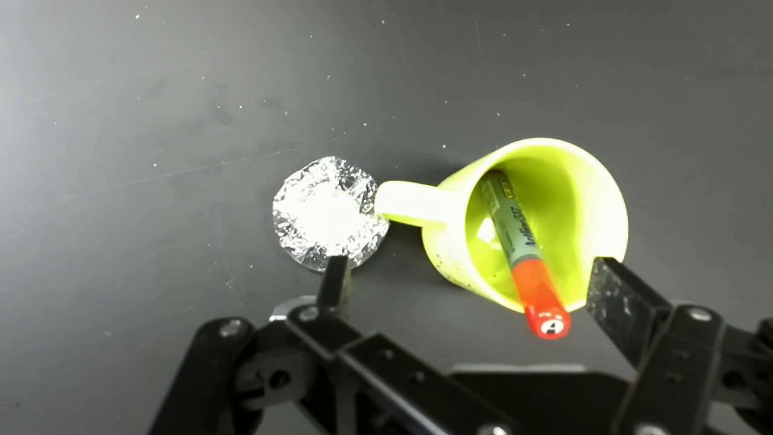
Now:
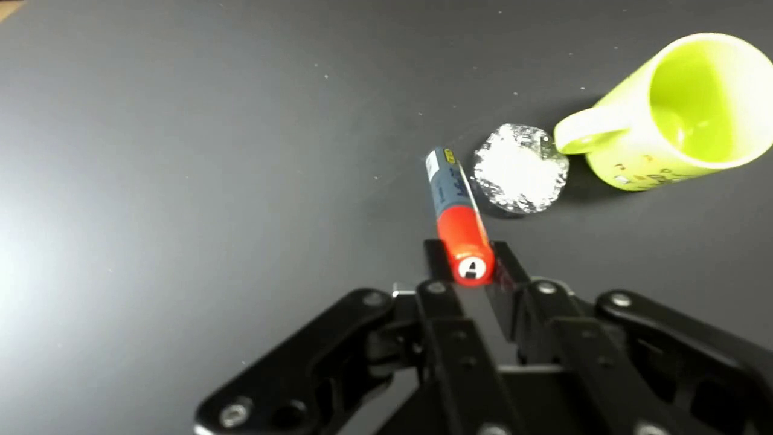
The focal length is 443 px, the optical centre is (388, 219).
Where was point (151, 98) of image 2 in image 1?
out of view
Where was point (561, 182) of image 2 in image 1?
[374, 248]
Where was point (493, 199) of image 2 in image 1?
[283, 241]
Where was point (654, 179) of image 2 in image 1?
[466, 287]
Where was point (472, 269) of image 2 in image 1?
moved
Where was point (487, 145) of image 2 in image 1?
[301, 174]
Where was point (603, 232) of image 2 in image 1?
[408, 321]
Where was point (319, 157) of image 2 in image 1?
[88, 114]
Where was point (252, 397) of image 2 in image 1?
on the gripper
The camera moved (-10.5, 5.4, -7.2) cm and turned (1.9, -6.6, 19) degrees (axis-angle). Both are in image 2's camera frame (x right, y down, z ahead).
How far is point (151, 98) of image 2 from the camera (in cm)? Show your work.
Same point in image 1: out of view, so can't triangulate
Depth by eye ≈ 37.2 cm
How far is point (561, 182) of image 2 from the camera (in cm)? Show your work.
Same point in image 1: (374, 248)
Lens distortion: small
Corrected for the turn = (374, 248) rotated by (-1.9, 6.6, -19) degrees = (437, 257)
Shift in x = 437 - 561 = -124 px
Pixels from centre = 437 - 388 = 49 px
Depth = (focal length * move right - pixels from centre * move ahead) / shift = (443 * (-10.5) - 49 * (-7.2)) / (-124) = (-4651.5 - (-352.8)) / (-124) = -4298.7 / (-124) = 34.7 cm
